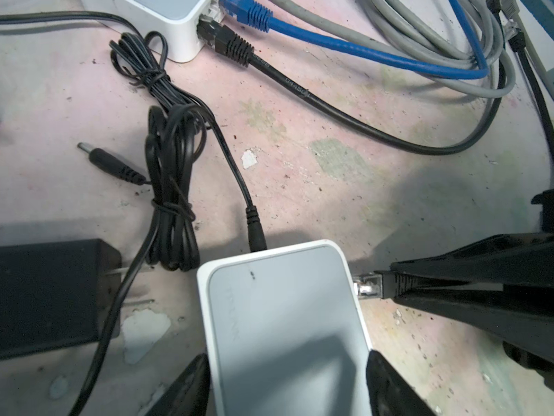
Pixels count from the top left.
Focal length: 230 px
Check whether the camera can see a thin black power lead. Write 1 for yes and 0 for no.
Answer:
1
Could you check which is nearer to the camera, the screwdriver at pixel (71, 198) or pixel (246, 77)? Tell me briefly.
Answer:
This image doesn't seem to have a screwdriver in it.
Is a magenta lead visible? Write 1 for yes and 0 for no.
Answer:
0
